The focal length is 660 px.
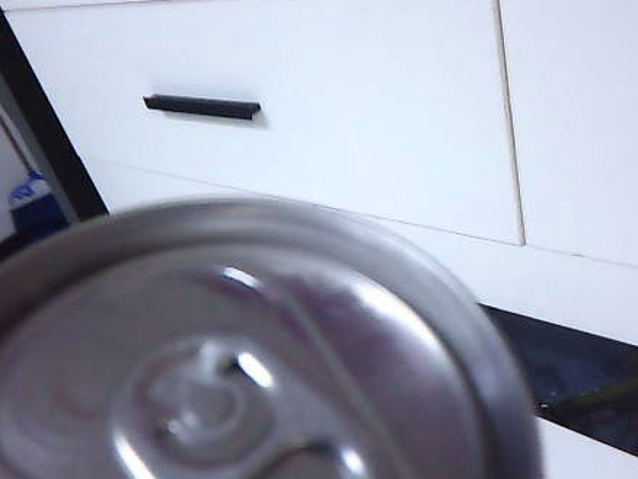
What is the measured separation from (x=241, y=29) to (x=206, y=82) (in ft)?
0.277

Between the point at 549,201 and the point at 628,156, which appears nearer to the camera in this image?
the point at 628,156

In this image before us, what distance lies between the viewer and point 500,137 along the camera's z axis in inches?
17.03

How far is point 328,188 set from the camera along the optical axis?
0.576m

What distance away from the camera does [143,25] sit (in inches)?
23.65

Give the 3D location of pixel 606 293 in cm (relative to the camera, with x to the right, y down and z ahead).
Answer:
(19.5, 3.7, 45.5)

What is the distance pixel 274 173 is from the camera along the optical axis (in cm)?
61.3

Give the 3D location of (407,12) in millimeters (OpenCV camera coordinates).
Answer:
(56, -144, 419)

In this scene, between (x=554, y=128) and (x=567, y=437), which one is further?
(x=567, y=437)

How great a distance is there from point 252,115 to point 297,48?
0.084 meters

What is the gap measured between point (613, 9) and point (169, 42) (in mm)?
384

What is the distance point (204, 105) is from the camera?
59.6cm

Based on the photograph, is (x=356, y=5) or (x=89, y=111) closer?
(x=356, y=5)

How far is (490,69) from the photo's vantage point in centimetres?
40.6

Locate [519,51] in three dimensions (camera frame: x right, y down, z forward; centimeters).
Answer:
(11.7, -11.0, 38.8)

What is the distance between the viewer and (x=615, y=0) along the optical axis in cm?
33.8

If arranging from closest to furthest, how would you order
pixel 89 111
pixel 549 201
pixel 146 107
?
1. pixel 549 201
2. pixel 146 107
3. pixel 89 111

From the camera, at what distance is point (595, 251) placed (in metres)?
0.440

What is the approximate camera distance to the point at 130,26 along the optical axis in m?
0.615

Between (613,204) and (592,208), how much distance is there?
15 millimetres

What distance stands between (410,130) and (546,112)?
0.105m

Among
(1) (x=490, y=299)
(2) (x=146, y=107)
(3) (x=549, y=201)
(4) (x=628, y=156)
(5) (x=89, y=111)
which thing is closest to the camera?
(4) (x=628, y=156)

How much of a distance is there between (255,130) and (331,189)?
8.9 centimetres
